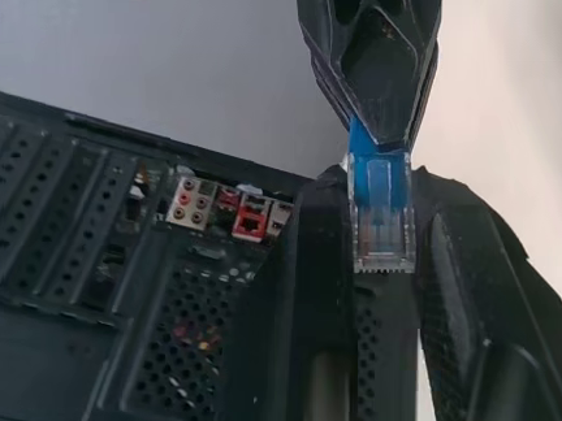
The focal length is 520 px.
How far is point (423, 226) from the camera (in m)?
0.082
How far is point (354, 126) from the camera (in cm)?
9.3
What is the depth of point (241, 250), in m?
0.326
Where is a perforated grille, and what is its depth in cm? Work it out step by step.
Position in the image: (176, 385)
Edges: (170, 416), (217, 280)
Size in the image = √((217 − 170)² + (416 − 280)²) = 144 px
True size ≈ 7.6 cm
Depth = focal length × true size / size in the image = 520 × 7.6 / 144 = 27.4 cm
